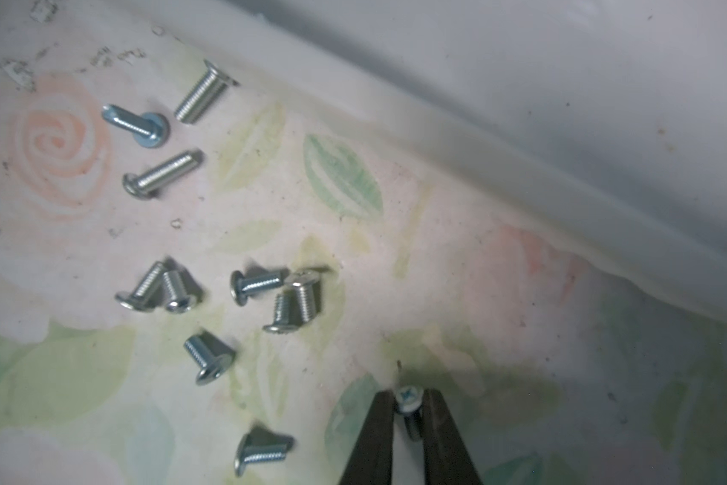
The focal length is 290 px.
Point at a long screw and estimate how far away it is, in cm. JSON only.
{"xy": [213, 82], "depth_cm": 10.4}
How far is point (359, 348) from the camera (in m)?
0.10
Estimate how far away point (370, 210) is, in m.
0.10
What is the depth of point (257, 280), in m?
0.10
